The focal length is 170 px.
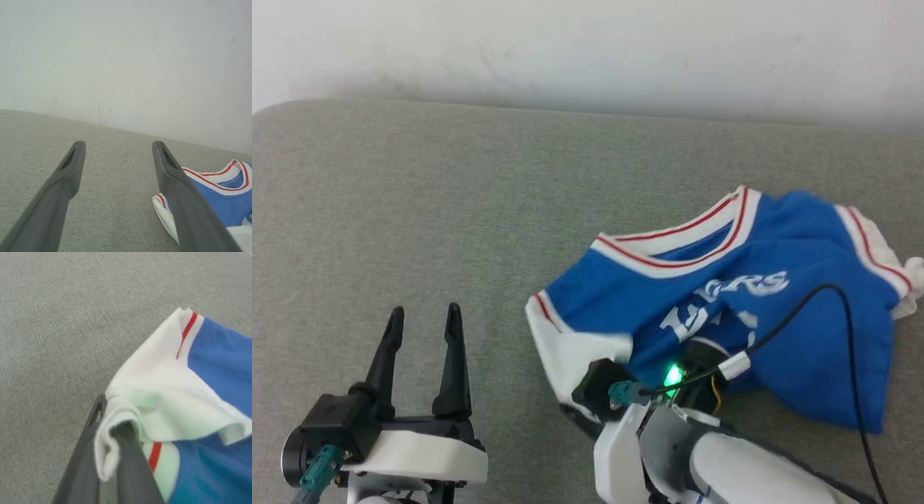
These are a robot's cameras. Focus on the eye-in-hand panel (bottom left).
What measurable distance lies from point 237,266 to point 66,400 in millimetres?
286

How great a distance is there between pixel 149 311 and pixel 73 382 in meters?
0.102

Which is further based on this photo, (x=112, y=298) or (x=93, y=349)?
(x=112, y=298)

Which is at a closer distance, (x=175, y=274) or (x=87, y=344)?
(x=87, y=344)

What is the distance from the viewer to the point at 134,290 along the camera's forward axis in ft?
0.611

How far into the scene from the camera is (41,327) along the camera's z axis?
15.9 cm

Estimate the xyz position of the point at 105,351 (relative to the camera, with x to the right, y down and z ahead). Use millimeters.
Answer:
(-18, -23, 150)

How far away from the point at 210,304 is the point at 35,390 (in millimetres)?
195

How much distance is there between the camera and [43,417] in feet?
0.417

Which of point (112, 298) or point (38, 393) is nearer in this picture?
point (38, 393)

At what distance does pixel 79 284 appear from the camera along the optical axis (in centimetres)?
18.5

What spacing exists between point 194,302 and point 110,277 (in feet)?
0.314

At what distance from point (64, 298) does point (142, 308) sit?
0.083 m

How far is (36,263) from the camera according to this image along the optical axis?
0.205m

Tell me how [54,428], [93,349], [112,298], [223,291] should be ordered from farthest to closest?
[223,291]
[112,298]
[93,349]
[54,428]

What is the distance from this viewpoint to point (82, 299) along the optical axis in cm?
17.4

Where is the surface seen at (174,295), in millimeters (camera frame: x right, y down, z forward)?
(52, -89, 191)

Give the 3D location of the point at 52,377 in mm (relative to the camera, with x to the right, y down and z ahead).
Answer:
(-61, 0, 139)

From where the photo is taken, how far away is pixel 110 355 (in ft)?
0.488

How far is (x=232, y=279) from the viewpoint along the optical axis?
0.738ft

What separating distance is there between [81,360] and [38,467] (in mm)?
87

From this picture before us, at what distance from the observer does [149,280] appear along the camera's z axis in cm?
19.8

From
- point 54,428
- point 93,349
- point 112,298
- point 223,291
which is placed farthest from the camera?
point 223,291
